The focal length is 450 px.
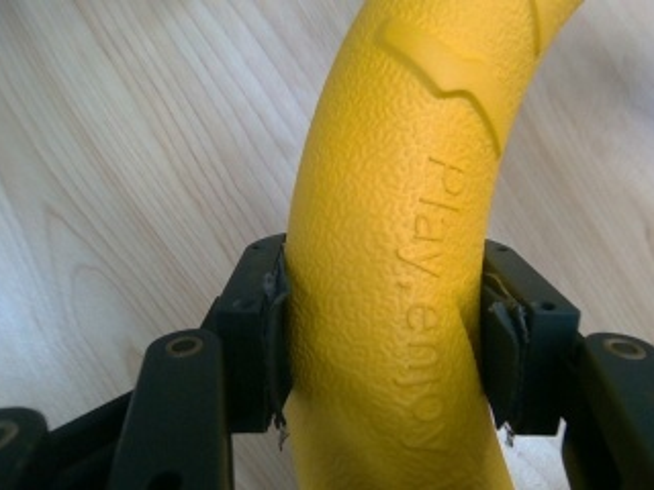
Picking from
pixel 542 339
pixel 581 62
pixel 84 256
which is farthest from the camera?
pixel 581 62

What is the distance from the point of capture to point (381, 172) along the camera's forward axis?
0.073m

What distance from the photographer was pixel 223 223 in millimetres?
200

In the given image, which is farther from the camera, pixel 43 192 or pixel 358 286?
pixel 43 192

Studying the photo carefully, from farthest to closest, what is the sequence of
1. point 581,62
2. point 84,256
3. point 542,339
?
1. point 581,62
2. point 84,256
3. point 542,339

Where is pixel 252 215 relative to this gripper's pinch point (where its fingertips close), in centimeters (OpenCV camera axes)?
(-4.5, -2.0, 8.9)

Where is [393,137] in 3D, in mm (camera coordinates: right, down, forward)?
(11, -18, 73)

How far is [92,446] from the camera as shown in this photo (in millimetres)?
64

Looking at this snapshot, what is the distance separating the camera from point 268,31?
21.6 cm

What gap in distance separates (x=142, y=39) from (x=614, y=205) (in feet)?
0.785

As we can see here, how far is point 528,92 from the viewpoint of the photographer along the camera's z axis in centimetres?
21.6

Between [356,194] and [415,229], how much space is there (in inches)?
0.45

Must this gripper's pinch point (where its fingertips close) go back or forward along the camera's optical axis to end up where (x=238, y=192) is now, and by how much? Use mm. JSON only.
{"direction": "forward", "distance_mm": 90}

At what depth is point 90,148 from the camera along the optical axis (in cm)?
20.3

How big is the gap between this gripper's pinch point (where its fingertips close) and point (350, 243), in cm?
3.8

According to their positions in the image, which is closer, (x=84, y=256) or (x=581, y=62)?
(x=84, y=256)

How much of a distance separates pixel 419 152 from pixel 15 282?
19.3cm

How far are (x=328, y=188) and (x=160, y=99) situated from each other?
6.42 inches

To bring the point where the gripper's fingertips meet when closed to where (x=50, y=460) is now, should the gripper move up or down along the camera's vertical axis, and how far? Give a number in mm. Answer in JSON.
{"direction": "down", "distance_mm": 21}

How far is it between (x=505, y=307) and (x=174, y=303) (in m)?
0.152

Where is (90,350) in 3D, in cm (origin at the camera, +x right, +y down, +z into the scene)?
(-9.9, 4.4, 18.8)

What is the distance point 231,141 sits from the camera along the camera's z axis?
0.676ft

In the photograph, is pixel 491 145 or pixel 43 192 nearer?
pixel 491 145

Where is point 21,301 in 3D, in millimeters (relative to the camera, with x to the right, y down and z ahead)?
(-129, 24, 191)

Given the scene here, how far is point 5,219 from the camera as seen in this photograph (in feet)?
0.643

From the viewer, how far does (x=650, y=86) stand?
220 mm

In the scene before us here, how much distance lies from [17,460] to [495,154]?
0.082m
